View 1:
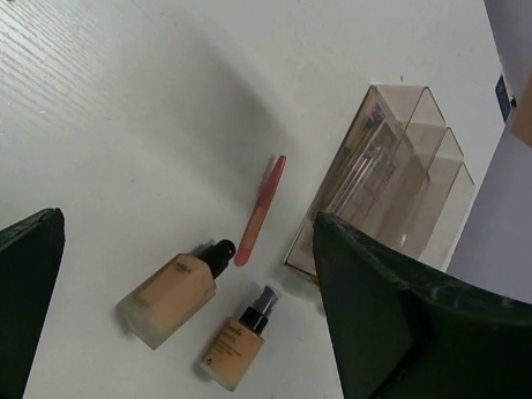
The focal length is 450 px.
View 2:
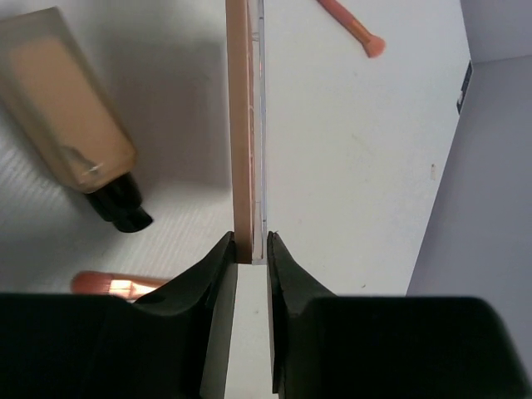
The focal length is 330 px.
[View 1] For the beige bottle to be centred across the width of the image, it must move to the right.
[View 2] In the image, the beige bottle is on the left.
